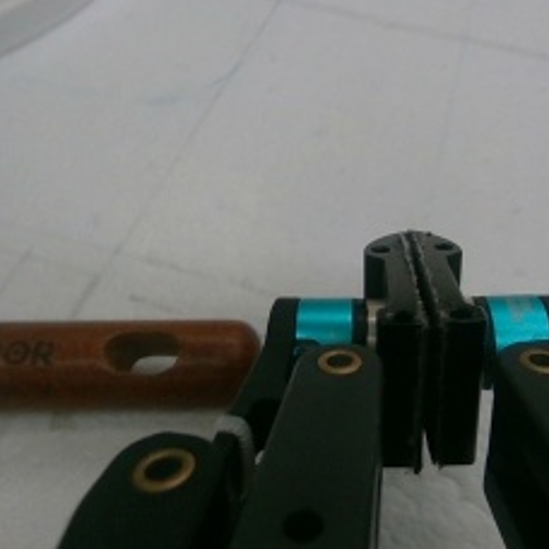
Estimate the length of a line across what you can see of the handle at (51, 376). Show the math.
True span ≈ 1.7 cm
Endpoints: (51, 324), (52, 406)
Apparent span = sqrt((52 - 51)^2 + (406 - 324)^2) = 82 px
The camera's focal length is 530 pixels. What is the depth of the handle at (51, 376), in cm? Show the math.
Depth = focal length * true span / apparent span = 530 * 1.7 / 82 = 11.0 cm
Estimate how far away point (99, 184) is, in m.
0.14
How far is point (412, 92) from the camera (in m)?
0.17
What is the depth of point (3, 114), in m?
0.15
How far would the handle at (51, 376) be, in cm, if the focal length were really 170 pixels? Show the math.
Depth = focal length * true span / apparent span = 170 * 1.7 / 82 = 3.5 cm
